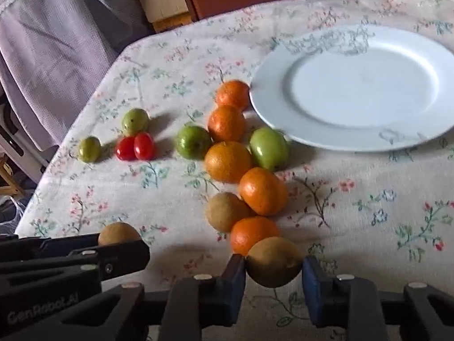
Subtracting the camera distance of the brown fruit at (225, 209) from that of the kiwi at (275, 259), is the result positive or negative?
Negative
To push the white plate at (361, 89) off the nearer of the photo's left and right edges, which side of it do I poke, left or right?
Left
